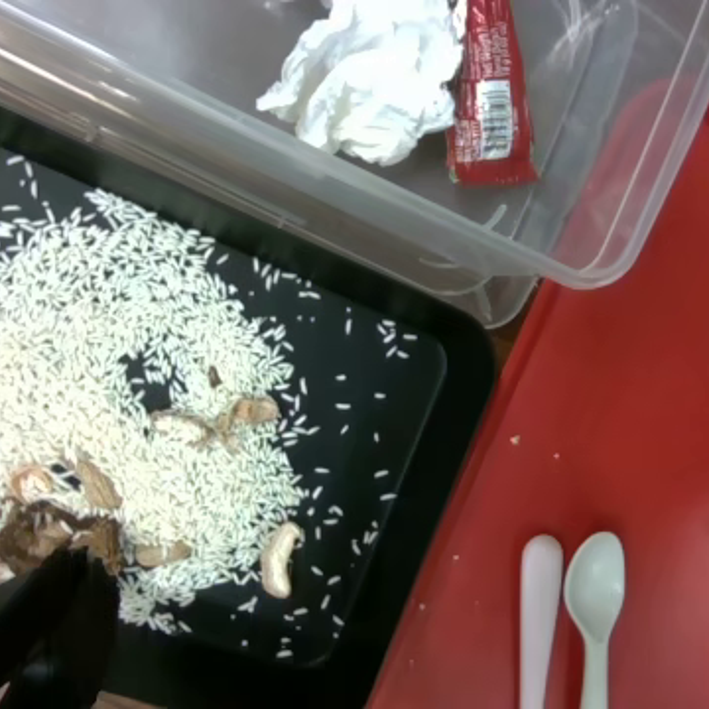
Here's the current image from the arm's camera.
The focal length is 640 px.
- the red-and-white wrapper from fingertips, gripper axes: 3.1 cm right / 3.8 cm up / 22.4 cm forward
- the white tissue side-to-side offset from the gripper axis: 2.4 cm left
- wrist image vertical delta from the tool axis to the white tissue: 5.5 cm up
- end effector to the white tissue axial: 21.0 cm
